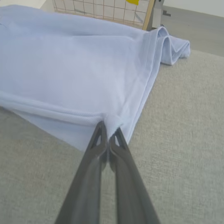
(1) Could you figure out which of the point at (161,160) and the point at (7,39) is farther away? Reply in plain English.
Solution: The point at (7,39), I'd say.
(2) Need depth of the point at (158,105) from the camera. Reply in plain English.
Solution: Roughly 22.3cm.
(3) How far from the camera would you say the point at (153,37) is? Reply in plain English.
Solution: The point at (153,37) sits about 23.6cm away.
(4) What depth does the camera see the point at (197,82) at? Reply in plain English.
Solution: Around 25.2cm.
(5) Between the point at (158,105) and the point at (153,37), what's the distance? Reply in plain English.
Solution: I get 10.5cm.
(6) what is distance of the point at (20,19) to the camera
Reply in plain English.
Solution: The camera is 25.1cm from the point at (20,19).
